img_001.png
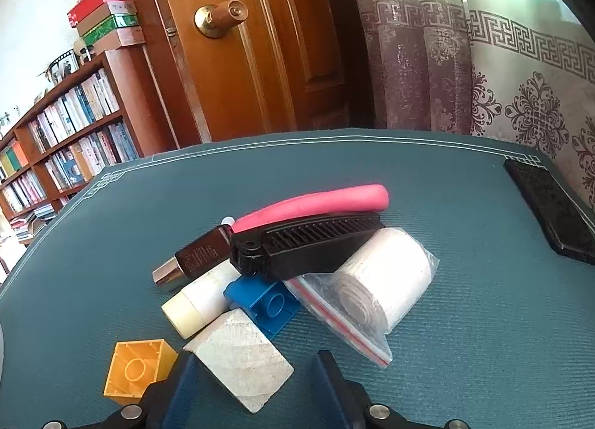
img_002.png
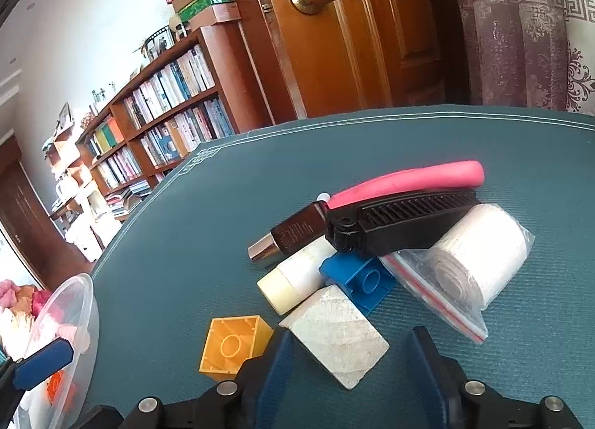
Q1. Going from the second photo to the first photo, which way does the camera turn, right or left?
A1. Right.

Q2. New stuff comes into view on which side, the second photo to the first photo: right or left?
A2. Right.

